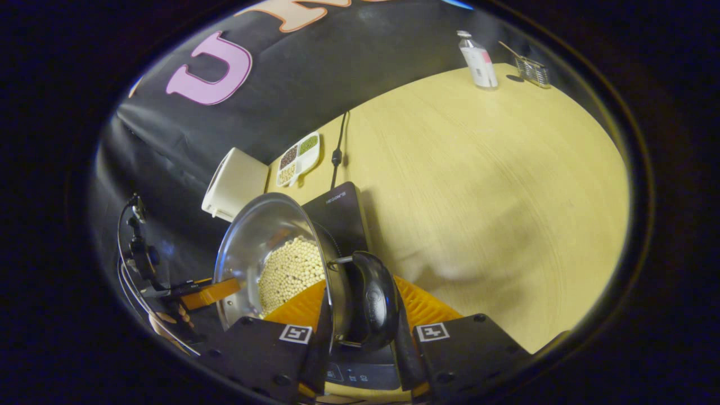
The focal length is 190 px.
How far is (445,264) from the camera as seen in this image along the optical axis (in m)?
0.18

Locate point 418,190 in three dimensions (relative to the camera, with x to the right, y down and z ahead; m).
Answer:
(0.081, -0.027, 0.245)

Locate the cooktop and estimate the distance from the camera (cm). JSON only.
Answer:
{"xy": [340, 211], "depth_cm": 23.5}

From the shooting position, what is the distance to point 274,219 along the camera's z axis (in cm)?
23.4

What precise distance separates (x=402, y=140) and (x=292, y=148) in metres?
0.36

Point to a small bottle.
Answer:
(477,55)

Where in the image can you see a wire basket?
(531, 70)

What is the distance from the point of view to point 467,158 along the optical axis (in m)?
0.22

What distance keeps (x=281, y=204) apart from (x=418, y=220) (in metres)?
0.18

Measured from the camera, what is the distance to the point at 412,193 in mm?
248

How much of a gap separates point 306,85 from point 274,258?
0.47 meters

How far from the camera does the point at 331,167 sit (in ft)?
1.23

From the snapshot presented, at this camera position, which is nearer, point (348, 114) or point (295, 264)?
point (295, 264)

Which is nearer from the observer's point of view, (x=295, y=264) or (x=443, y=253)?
(x=443, y=253)

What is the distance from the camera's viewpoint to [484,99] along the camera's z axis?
0.24 meters

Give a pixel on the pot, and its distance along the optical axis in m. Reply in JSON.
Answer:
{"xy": [256, 247], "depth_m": 0.248}

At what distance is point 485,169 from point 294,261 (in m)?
0.30

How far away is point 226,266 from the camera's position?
0.740 ft

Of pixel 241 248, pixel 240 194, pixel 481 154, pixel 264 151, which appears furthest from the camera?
pixel 264 151

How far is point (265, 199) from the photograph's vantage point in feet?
0.70

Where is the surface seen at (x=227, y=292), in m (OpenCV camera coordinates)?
(-0.213, 0.154, 0.197)
